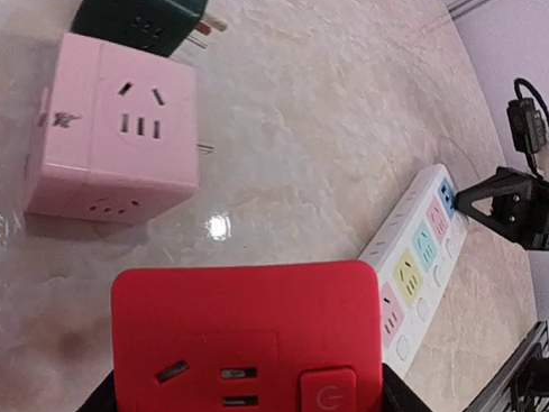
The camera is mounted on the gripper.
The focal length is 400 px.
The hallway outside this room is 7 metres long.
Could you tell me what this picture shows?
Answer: A red socket block is held close to the camera above a shiny, marbled surface, with a pink cube-shaped plug adapter, a dark green one and a white power strip with colourful sockets nearby.
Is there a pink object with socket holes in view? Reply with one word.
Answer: Yes
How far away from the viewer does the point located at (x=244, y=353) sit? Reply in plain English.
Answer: The point located at (x=244, y=353) appears at a camera distance of 7.4 centimeters.
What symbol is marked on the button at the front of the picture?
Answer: A power symbol
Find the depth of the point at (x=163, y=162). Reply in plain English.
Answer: Along the camera's viewing axis, the point at (x=163, y=162) is 13.7 centimeters out.
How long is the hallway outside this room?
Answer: 7 metres
